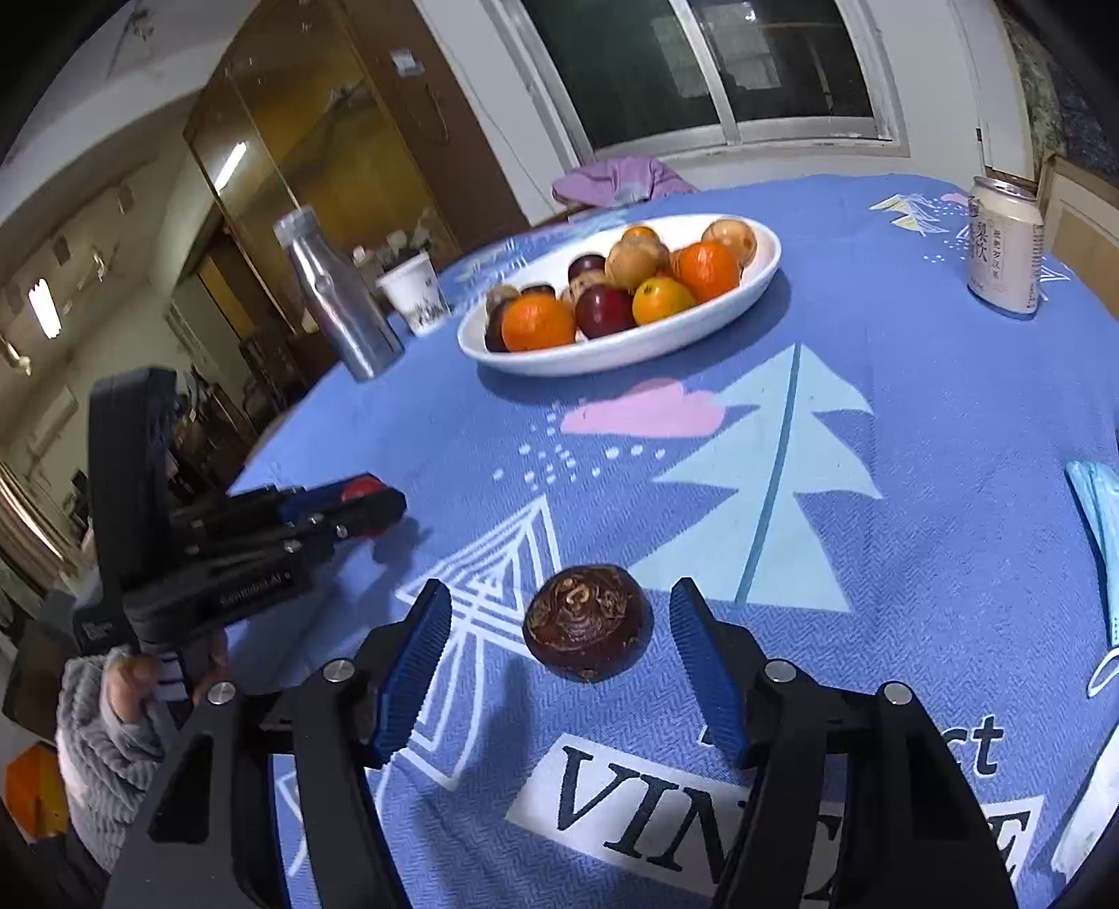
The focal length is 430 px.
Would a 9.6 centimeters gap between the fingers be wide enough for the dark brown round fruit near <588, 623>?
Yes.
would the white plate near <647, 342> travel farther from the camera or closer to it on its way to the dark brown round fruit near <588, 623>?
Closer.
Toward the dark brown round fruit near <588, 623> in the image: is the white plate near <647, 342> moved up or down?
Down.
